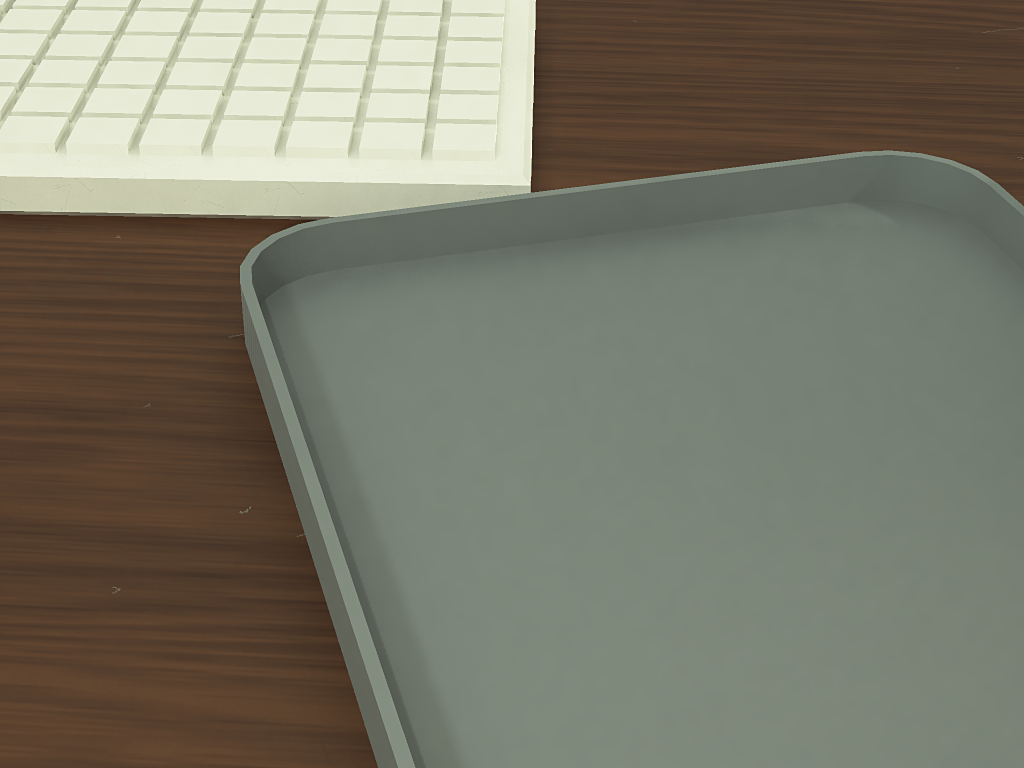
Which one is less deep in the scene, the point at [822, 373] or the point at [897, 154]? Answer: the point at [822, 373]
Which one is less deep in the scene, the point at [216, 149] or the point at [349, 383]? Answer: the point at [349, 383]
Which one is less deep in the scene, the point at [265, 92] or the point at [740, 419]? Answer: the point at [740, 419]
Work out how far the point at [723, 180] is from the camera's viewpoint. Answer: 45.8 centimeters
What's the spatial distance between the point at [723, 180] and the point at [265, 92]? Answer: 13.0 centimeters
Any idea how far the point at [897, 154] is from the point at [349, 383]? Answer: 16.4 centimeters
